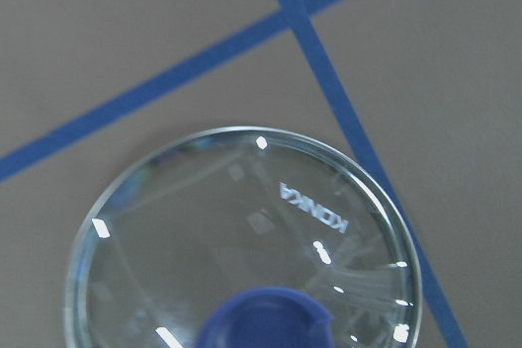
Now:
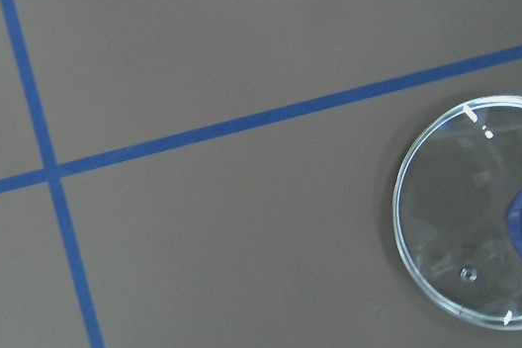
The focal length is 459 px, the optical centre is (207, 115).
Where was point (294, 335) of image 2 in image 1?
out of view
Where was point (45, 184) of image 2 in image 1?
out of view
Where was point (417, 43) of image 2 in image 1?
[62, 74]
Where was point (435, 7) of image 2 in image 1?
[77, 9]
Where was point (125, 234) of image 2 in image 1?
out of view
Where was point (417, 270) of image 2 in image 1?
out of view
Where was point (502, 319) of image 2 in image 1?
out of view
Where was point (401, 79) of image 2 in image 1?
[50, 139]
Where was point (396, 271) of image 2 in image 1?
out of view
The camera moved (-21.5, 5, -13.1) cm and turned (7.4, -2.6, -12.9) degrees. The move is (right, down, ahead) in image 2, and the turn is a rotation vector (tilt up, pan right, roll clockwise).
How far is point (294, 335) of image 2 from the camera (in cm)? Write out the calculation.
Match in image 1: out of view, so can't triangulate
Estimated depth ≈ 34.1 cm
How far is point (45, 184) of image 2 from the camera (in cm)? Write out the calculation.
Match in image 1: out of view, so can't triangulate
Estimated depth ≈ 34.0 cm
